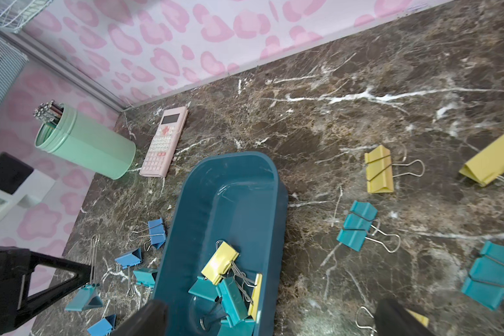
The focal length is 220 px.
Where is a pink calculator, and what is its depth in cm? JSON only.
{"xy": [159, 155], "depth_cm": 48.4}
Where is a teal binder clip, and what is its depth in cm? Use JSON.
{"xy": [495, 270], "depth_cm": 18.8}
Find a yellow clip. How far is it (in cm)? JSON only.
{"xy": [497, 159], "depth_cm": 21.2}
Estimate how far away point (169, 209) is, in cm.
43.5
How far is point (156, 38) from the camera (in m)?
0.492
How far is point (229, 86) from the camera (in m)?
0.480
